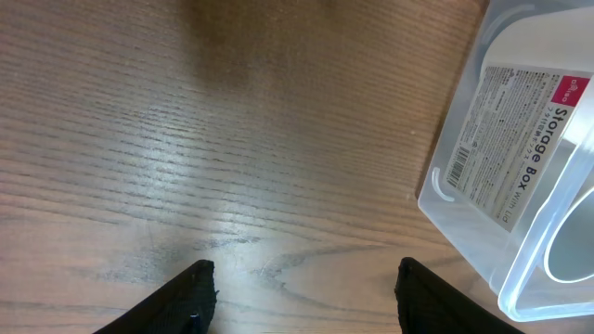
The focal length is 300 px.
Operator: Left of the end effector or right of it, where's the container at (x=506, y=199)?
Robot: right
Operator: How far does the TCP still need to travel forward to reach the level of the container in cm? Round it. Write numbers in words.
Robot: five centimetres
